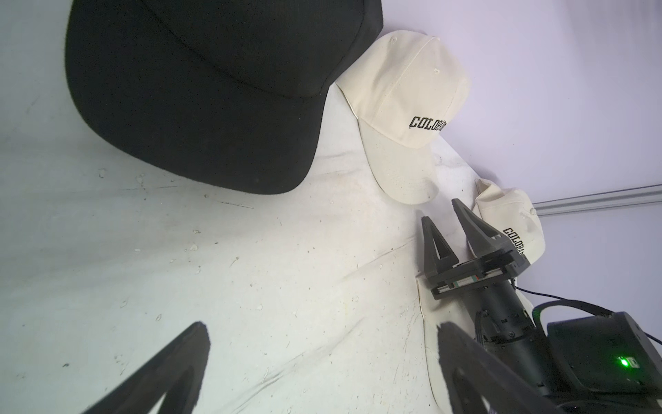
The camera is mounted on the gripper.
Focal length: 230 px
By how much should the gripper move forward to bring its tips level with the black cap at (x=201, y=82) in cm? Answer in JSON.
Answer:
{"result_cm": 12}
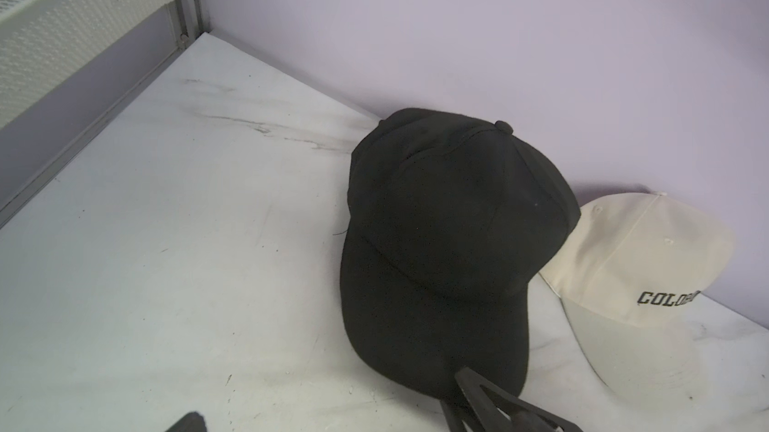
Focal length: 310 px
By how much should the gripper move forward to bring its tips level with the black cap at (x=462, y=205) in cm? Answer in JSON.
Answer:
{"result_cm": 15}
